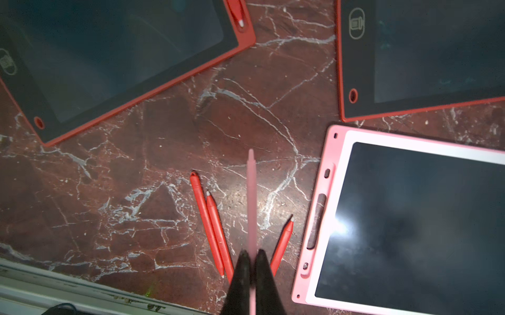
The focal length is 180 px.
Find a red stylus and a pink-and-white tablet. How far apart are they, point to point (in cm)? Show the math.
Red stylus: at (195, 179), depth ≈ 17.3 cm
Pink-and-white tablet: at (407, 253), depth ≈ 18.4 cm
Offset across the image ≈ 23.0 cm
Depth offset = 18.4 - 17.3 = 1.1 cm
Straight-line distance = sqrt(offset across the image^2 + depth offset^2) = sqrt(23.0^2 + 1.1^2) = 23.0 cm
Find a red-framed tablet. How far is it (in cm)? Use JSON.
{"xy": [90, 57], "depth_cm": 15.4}
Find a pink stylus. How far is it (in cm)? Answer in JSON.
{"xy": [251, 246], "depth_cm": 8.8}
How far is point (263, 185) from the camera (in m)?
0.176
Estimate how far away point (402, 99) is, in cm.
15.4
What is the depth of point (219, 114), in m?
0.163
